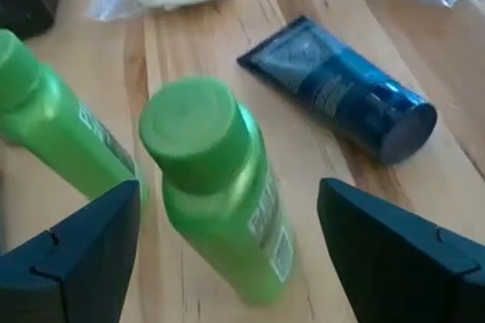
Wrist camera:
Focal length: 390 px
Input: What lateral offset do the fingertips have to make up to be aligned with the upright green bottle at [221, 192]? [centimetres] Count right as positive.
Output: -0.5
